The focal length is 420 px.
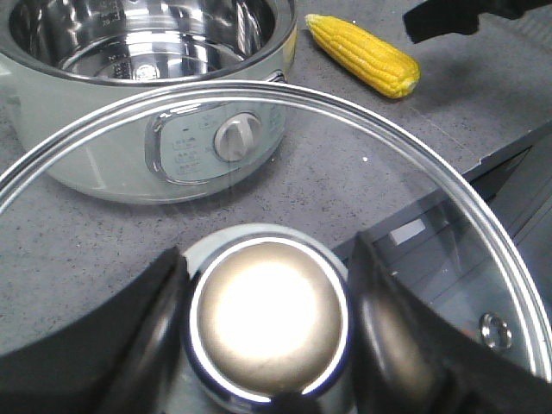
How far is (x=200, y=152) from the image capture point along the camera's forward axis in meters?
0.306

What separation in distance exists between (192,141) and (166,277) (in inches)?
8.14

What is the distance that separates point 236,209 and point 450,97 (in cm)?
31.8

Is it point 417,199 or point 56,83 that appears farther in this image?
point 417,199

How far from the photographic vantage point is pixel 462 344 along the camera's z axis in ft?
0.255

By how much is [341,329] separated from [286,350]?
14 millimetres

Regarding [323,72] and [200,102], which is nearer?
[200,102]

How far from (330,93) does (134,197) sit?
0.912 ft

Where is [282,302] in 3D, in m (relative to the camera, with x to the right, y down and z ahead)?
(0.001, 0.028, 0.105)

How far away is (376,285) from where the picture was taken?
101mm

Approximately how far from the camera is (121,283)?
0.318 metres

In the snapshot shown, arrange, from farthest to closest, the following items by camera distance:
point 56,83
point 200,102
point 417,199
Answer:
point 417,199
point 56,83
point 200,102

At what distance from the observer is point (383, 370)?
0.089 metres

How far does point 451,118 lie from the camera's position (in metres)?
0.494

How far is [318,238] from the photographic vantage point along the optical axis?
0.362 metres

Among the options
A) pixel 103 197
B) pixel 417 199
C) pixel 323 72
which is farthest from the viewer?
pixel 323 72

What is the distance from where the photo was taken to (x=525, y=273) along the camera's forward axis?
0.167 metres

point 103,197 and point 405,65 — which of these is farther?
point 405,65

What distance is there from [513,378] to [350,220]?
31.5cm

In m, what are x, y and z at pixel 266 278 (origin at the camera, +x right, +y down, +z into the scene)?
(-0.003, 0.023, 0.108)

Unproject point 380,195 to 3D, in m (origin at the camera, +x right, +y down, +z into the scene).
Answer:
(0.100, 0.007, 0.407)

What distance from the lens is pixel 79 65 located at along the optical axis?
0.410 meters

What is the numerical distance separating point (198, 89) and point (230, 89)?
0.60 inches
